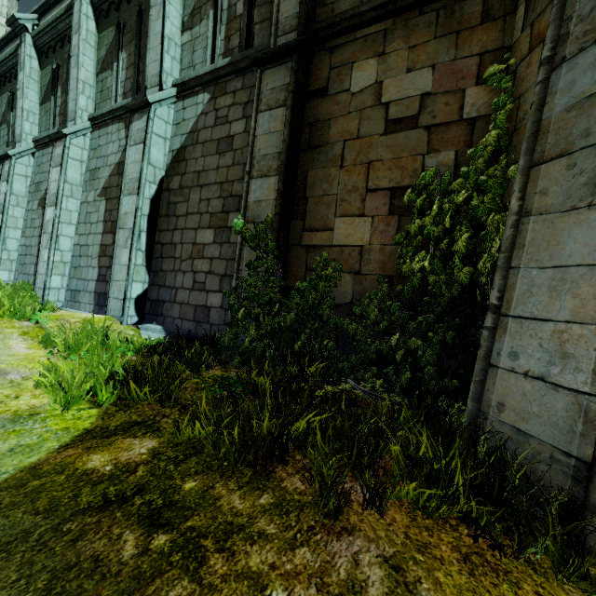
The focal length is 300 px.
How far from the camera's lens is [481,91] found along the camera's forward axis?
13.0 feet

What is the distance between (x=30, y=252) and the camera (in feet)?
32.6

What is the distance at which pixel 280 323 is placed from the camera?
4402 mm

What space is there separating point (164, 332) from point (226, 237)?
2.36 meters

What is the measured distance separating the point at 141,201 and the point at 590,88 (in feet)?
23.0

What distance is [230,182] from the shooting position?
19.4 ft

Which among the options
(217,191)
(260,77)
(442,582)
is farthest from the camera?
(217,191)

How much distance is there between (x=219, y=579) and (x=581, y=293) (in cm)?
254

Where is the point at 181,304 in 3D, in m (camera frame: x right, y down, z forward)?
(-2.44, 0.15, 6.22)

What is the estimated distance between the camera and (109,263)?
765cm

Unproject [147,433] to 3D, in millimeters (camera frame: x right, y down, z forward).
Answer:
(-1211, 1091, 2400)

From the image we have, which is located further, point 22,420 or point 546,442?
point 22,420

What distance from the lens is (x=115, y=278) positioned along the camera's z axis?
6.63m

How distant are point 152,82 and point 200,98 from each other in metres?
1.37

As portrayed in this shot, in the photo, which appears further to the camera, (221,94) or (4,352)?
(221,94)

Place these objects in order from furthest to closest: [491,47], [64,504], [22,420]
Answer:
[491,47], [22,420], [64,504]

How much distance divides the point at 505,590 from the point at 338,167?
16.2 ft

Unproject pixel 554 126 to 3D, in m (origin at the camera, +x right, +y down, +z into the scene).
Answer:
(1.96, -1.31, 2.27)

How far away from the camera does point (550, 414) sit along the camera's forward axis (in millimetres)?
1924

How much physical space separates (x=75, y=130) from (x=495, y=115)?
1022 centimetres

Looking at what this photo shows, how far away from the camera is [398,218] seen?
430 centimetres

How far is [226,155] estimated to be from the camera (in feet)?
19.9

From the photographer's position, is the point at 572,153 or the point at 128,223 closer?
the point at 572,153
